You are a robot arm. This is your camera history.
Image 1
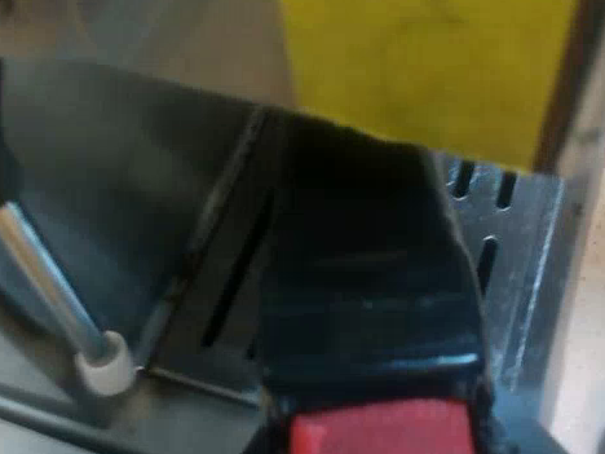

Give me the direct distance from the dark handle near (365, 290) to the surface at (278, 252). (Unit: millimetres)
12

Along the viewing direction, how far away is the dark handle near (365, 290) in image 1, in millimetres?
93

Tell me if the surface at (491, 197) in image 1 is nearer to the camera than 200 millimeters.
no

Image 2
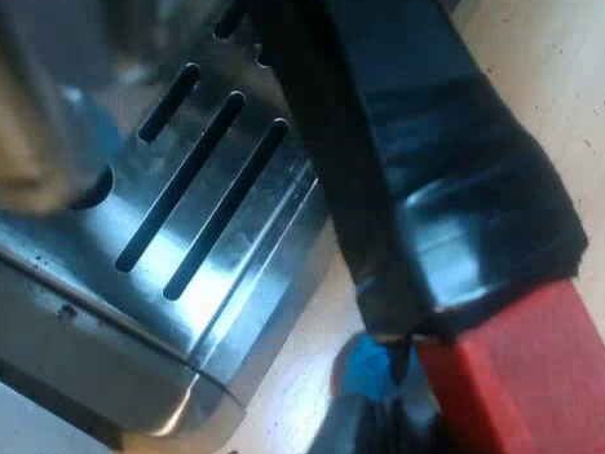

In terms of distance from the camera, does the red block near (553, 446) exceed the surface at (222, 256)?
no

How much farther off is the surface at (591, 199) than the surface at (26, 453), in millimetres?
99

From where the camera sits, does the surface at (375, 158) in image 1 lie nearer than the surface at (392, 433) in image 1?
no

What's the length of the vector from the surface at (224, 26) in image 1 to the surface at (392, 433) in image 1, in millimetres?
47

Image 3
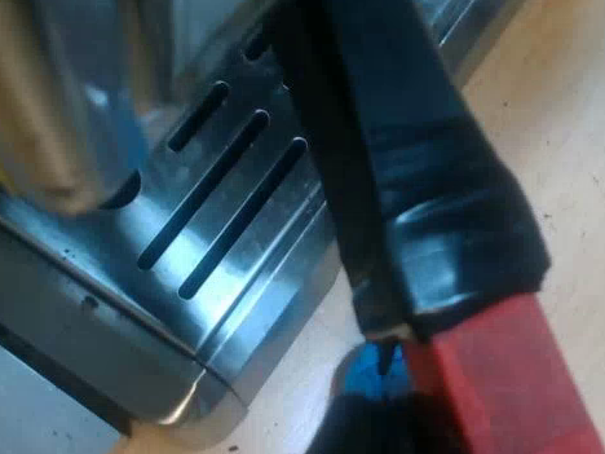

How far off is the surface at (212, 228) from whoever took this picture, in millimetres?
256

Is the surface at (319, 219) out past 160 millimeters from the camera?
yes

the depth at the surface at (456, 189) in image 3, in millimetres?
105

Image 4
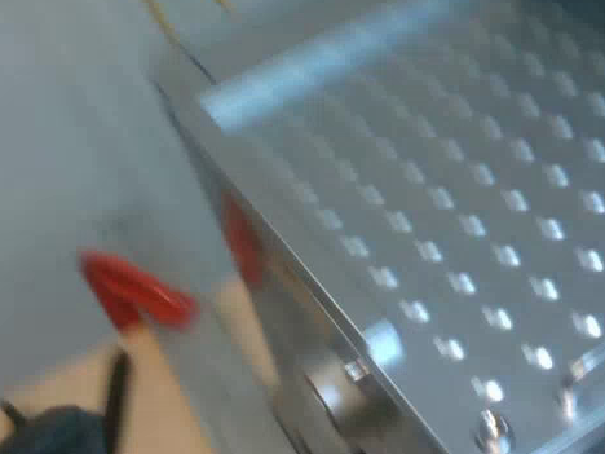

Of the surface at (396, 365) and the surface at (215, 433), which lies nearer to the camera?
surface at (396, 365)

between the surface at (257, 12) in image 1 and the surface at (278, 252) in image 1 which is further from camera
surface at (278, 252) in image 1

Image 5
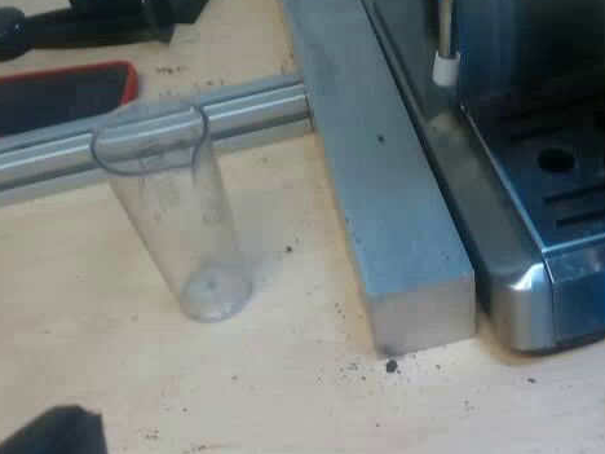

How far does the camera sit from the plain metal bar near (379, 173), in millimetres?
399

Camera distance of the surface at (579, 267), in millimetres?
339

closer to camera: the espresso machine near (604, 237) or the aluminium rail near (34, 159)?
espresso machine

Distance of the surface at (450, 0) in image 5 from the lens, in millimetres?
372

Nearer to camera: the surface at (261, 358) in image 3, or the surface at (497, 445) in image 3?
surface at (497, 445) in image 3

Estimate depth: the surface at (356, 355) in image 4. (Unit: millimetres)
230

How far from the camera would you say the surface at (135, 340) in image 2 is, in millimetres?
226

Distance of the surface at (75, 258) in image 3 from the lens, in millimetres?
246

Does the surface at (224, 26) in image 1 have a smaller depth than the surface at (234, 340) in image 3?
yes

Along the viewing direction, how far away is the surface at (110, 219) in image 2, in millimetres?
234

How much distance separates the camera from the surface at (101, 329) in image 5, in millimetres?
425

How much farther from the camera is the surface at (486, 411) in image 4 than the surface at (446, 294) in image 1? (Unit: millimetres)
100

